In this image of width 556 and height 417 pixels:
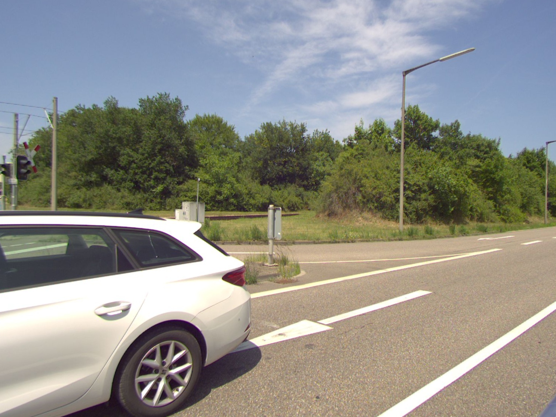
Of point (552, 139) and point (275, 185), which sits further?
point (275, 185)

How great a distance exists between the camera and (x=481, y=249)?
14.2 meters

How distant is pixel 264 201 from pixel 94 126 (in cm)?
2100

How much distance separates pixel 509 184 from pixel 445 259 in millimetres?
29412

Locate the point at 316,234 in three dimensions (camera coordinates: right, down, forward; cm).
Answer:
(189, 121, 1808)

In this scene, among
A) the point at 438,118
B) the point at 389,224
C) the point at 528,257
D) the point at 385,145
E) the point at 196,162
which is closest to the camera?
the point at 528,257

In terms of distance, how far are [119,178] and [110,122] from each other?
26.1 feet

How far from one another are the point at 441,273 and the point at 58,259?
7845 millimetres

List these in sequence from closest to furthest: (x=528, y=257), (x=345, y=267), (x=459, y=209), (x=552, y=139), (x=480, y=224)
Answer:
(x=345, y=267), (x=528, y=257), (x=480, y=224), (x=459, y=209), (x=552, y=139)

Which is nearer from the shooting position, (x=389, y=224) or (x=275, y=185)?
(x=389, y=224)

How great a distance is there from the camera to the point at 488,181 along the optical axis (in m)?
36.1

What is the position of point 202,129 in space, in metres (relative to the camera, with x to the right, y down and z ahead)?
(-11.43, -11.55, 56.16)

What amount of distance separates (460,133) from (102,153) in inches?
1468

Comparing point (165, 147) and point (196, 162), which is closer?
point (165, 147)

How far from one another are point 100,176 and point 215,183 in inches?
501

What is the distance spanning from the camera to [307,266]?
9593mm

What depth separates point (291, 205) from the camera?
49.1 meters

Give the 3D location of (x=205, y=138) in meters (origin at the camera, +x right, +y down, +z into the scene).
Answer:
(-9.38, -8.71, 48.00)

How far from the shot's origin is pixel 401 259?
36.3ft

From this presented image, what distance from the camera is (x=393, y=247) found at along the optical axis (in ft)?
48.8

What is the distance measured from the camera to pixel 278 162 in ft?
180

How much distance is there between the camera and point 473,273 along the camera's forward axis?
8.74 metres

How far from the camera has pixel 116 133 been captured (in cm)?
4174
